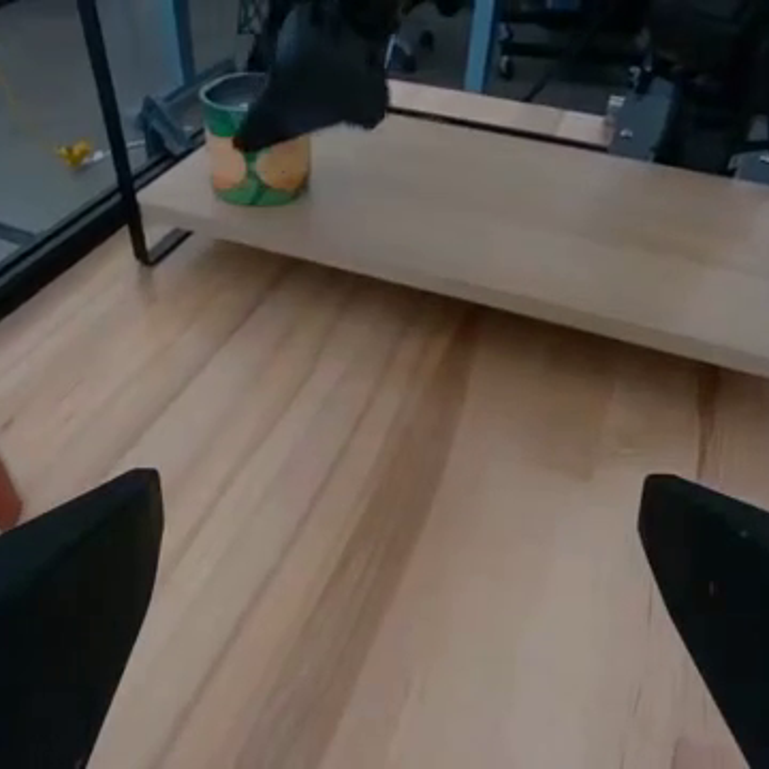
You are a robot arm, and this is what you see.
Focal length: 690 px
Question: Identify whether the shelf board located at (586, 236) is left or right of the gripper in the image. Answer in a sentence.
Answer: With respect to the fingers, the shelf board located at (586, 236) is located on the right.

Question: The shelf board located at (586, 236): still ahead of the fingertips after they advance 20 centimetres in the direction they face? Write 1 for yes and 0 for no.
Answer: 1

